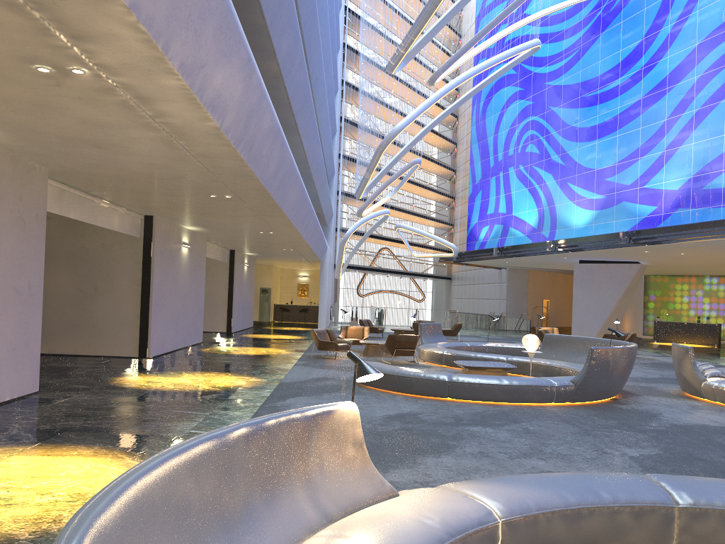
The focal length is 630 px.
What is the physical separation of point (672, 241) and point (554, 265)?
558 inches

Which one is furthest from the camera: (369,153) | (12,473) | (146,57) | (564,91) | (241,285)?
(564,91)

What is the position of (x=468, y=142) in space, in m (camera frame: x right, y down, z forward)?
(9.52, -13.56, 56.46)

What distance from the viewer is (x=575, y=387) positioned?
10.4 m

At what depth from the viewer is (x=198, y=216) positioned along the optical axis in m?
15.0

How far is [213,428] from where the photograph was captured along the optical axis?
7634 millimetres

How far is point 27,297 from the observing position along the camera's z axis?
921 cm

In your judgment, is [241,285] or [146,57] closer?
[146,57]

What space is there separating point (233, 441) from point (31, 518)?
242 centimetres

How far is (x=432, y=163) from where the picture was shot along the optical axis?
56452 mm

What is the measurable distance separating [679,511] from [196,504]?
327 cm

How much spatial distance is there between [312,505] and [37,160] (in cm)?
779

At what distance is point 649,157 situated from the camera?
26140 mm

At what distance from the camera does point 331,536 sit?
3203 millimetres

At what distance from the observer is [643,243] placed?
2502 centimetres

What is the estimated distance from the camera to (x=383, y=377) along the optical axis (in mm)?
11076

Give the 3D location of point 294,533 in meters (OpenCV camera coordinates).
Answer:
(-0.34, 1.22, 3.19)

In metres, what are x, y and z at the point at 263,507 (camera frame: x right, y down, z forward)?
(-0.49, 1.06, 3.12)

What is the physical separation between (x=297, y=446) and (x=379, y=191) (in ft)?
87.7

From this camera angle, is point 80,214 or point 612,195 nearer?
point 80,214

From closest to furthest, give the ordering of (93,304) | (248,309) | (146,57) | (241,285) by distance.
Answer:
1. (146,57)
2. (93,304)
3. (241,285)
4. (248,309)

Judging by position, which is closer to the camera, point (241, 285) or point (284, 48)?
point (284, 48)

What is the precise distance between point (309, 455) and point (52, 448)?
4077 mm
